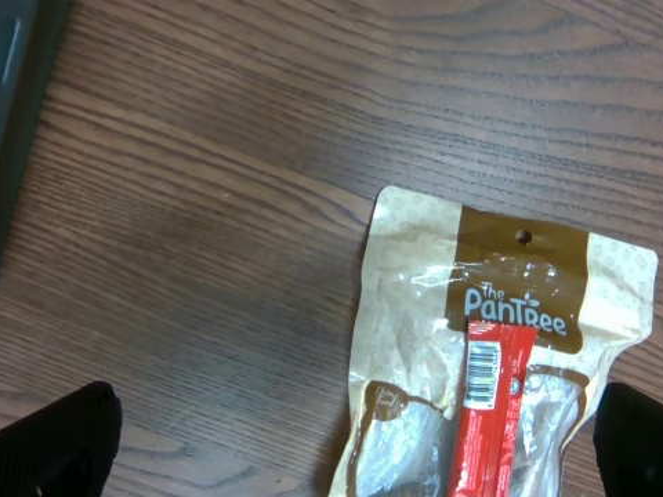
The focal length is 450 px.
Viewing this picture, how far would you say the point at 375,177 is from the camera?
0.231m

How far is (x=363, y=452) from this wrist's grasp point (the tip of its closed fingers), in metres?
0.158

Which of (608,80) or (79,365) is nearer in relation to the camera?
(608,80)

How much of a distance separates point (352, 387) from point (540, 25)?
8.25 inches

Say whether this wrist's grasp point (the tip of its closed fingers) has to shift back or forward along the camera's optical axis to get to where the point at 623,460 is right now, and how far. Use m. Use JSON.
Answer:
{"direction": "back", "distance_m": 0.019}

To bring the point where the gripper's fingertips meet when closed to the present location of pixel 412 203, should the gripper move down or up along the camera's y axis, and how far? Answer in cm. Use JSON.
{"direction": "up", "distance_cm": 5.7}

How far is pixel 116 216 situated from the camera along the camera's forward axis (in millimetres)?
236

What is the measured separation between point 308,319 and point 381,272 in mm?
49

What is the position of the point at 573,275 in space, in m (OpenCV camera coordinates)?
(0.123, 0.014, 0.221)

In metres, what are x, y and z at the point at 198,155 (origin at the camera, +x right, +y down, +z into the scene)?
(-0.068, -0.047, 0.231)

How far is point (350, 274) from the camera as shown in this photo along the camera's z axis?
0.779 feet

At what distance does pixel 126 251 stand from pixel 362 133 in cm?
13.7

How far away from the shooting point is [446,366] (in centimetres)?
21.6

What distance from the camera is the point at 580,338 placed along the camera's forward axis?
0.216 metres

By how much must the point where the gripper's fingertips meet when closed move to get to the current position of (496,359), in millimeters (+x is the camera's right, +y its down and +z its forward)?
(75, 19, 114)

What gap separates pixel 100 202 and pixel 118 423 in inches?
6.62

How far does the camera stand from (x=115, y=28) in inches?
8.83

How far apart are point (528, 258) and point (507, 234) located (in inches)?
0.64

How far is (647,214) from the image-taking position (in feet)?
0.756

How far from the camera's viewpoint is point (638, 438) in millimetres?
73

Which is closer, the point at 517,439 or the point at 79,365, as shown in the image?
the point at 517,439

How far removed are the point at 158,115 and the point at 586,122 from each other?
0.219 metres

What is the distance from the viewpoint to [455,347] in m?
0.214

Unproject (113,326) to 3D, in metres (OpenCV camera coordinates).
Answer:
(-0.116, 0.042, 0.244)
